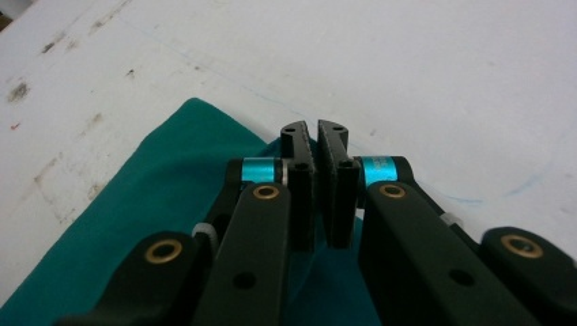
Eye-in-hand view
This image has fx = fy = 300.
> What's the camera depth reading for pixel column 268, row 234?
~6.1 cm.
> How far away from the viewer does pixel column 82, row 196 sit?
~21.9 cm.
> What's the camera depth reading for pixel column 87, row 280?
~17.3 cm.
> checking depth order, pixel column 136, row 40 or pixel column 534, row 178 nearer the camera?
Pixel column 534, row 178.
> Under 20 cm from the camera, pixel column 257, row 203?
Yes.
